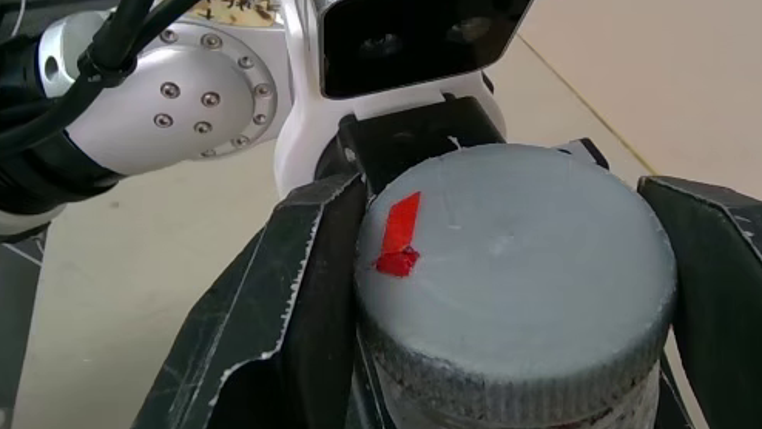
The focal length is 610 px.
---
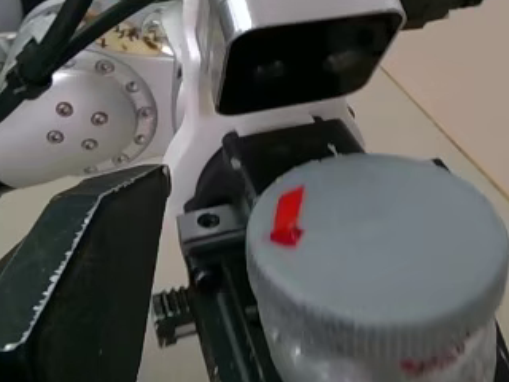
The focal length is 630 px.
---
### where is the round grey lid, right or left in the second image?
right

